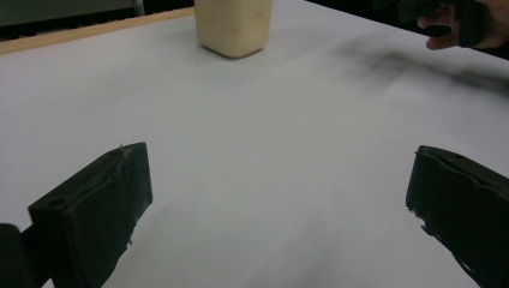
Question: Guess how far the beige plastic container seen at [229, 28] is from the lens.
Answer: 32 cm

